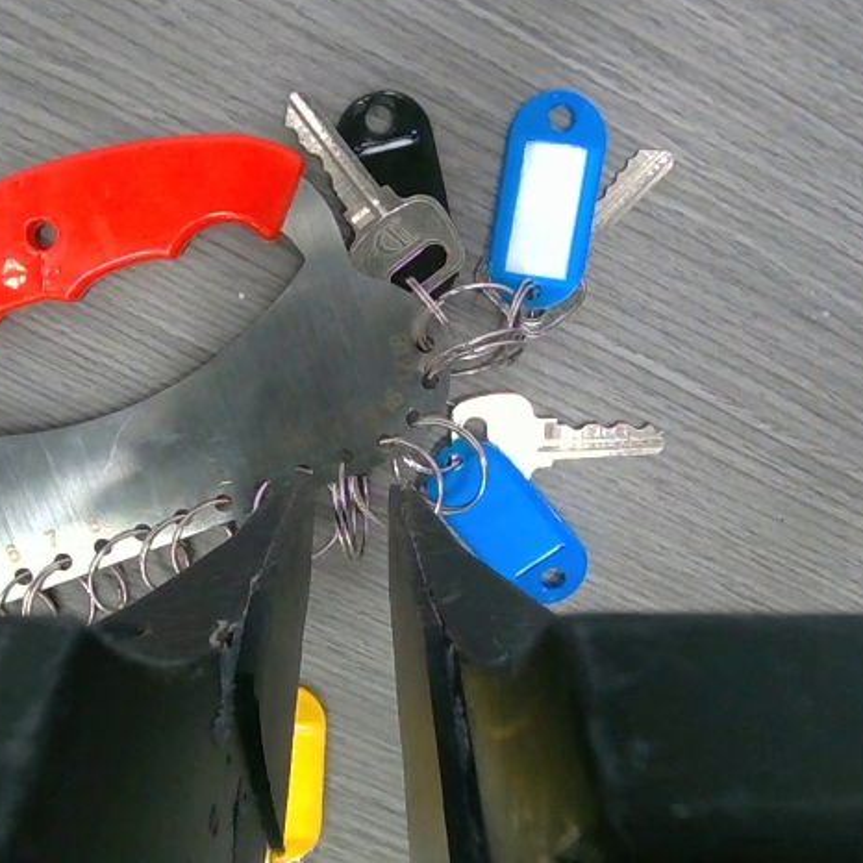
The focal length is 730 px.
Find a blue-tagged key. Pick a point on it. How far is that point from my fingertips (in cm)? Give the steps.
Where the fingertips would meet: at (346, 505), depth ≈ 14.9 cm
Blue-tagged key: at (552, 167), depth ≈ 16.3 cm
Forward = object depth − fingertip depth = 16.3 − 14.9 = 1.4 cm
Right of the fingertips ≈ 4.6 cm
Down from the fingertips ≈ -7.4 cm
Distance = √(forward² + right² + down²) = √(1.4² + 4.6² + (-7.4)²) = 8.8 cm
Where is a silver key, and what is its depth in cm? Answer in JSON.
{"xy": [391, 225], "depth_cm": 16.4}
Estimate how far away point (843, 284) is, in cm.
17.4
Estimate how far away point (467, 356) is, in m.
0.17
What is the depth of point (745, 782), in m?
0.03
